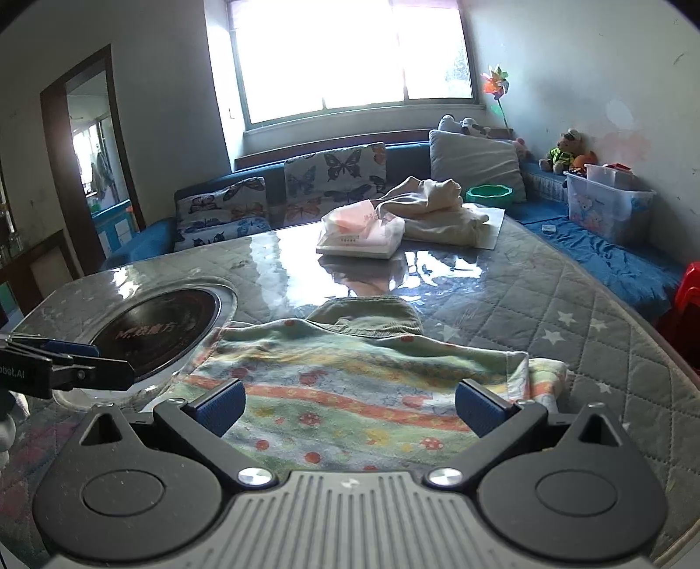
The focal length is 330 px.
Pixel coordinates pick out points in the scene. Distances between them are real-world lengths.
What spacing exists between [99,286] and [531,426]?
0.858 m

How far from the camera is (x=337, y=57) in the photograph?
89.01 inches

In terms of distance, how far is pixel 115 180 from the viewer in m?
3.343

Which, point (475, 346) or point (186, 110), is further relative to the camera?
point (186, 110)

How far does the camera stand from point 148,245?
156.8cm

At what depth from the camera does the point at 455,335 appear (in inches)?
11.62

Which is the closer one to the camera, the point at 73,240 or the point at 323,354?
the point at 323,354

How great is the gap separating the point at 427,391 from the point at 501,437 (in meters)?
0.159

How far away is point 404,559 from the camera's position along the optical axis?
0.117 ft

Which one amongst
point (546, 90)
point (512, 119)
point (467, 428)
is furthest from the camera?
point (512, 119)

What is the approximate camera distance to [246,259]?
1.854 ft

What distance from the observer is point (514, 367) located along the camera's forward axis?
0.726ft

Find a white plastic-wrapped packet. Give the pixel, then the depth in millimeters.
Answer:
(360, 232), 458 millimeters

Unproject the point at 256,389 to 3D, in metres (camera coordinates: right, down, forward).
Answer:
(-0.073, 0.067, 0.240)

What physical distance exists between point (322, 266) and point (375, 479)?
43.4 cm

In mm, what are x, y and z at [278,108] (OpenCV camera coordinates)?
(-638, -1726, 2457)

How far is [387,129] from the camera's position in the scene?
244.1cm

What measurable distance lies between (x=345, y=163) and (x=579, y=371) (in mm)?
1838
